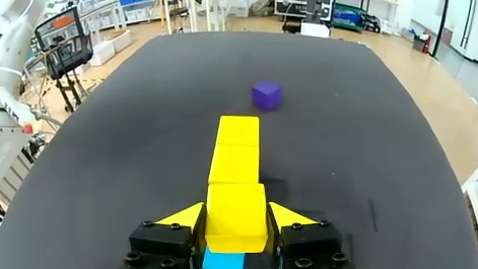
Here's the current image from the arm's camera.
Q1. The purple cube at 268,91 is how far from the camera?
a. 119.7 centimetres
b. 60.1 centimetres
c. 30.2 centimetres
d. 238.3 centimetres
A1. c.

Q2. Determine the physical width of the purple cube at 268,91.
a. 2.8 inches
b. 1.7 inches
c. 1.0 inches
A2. b.

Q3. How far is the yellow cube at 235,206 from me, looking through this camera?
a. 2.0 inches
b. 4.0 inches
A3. b.

